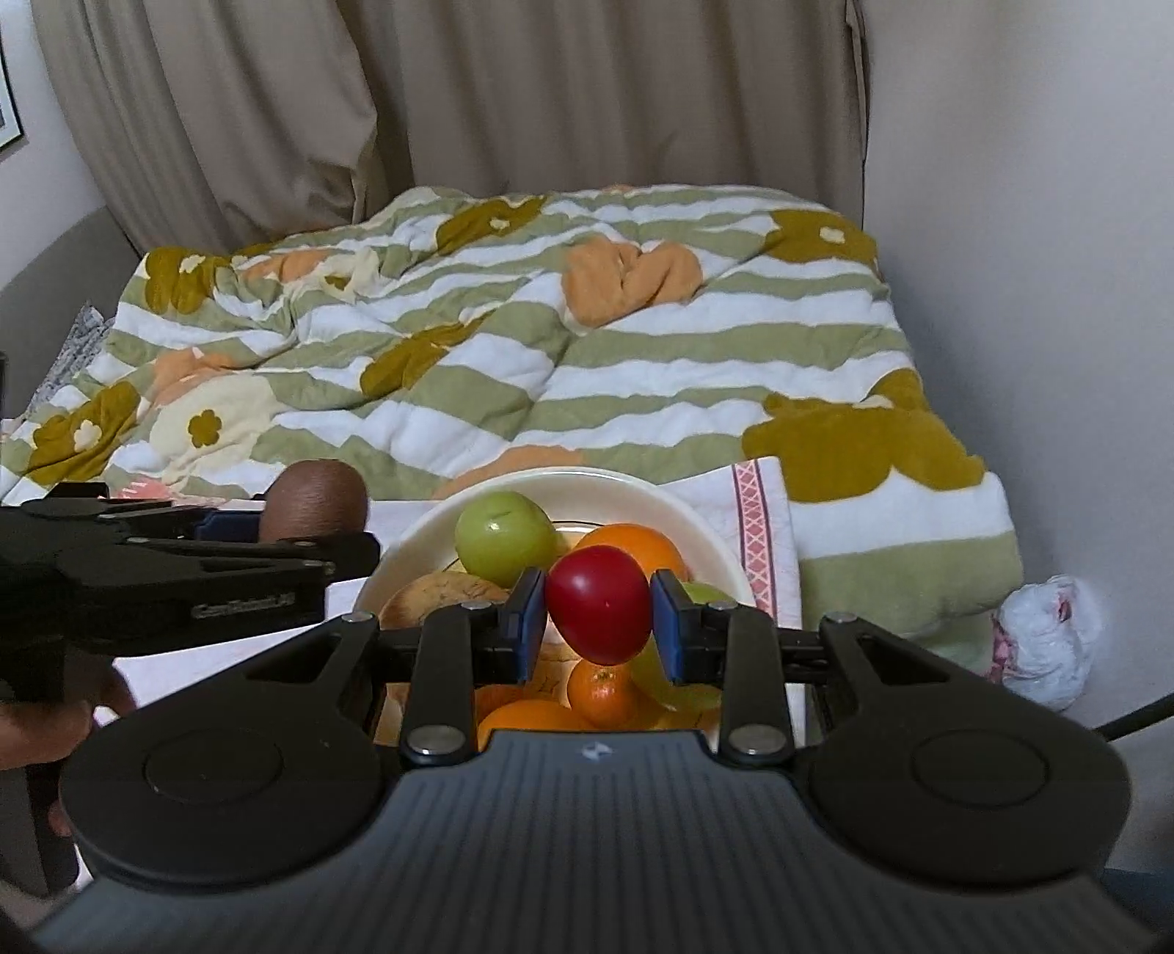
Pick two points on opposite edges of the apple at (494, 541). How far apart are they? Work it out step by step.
Physical span: about 5.0 cm
Endpoints: (460, 559), (547, 515)
Apparent span = sqrt((547 - 460)^2 + (559 - 515)^2) = 97 px
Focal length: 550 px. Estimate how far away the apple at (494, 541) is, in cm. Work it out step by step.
Depth = focal length * physical span / apparent span = 550 * 5.0 / 97 = 28.4 cm
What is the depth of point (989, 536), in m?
0.360
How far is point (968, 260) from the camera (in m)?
0.665
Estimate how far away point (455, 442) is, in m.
0.621
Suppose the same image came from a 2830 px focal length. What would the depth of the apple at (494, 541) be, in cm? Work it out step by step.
Depth = focal length * physical span / apparent span = 2830 * 5.0 / 97 = 145.9 cm
